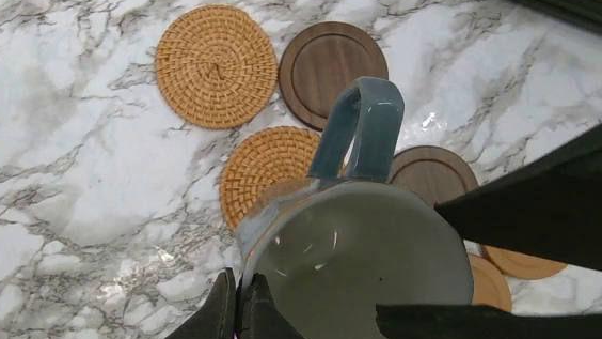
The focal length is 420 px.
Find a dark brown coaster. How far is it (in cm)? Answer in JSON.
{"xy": [328, 55], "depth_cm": 33.9}
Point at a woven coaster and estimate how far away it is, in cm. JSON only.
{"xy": [216, 60], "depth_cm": 33.4}
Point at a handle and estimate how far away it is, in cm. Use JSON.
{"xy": [365, 116], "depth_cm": 13.9}
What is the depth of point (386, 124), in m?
0.14
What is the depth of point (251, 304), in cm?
11.2
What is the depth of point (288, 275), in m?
0.18
